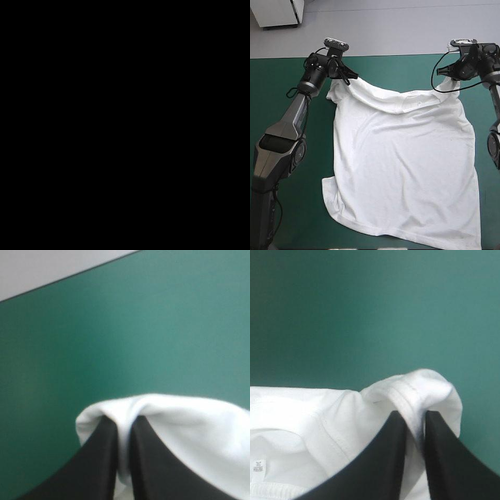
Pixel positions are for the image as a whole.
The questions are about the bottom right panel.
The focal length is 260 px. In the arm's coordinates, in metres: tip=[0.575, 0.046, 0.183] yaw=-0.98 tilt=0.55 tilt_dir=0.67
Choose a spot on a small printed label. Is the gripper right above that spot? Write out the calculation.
Small printed label: pixel (259, 468)
Going straight down, the gripper lands at: (415, 429)
Offset right in the image ≈ -0.112 m
Offset up in the image ≈ -0.033 m
Image right, in the arm's axes = (cos(yaw), sin(yaw)) = (cos(-0.98), sin(-0.98)) = (0.557, -0.830)
Image up, in the arm's axes = (-sin(yaw), cos(yaw)) = (0.830, 0.557)
Move = offset right × image right + offset up × image up = -0.112 × (0.557, -0.830) + (-0.033) × (0.830, 0.557) = (-0.090, 0.075) m
New position = tip + move = (0.575, 0.046) + (-0.090, 0.075) = (0.485, 0.121) m
Length of the move = √((-0.090)² + 0.075²) = 0.117 m
Lined up (within 0.02 m)? 0.117 ≥ 0.02, so no
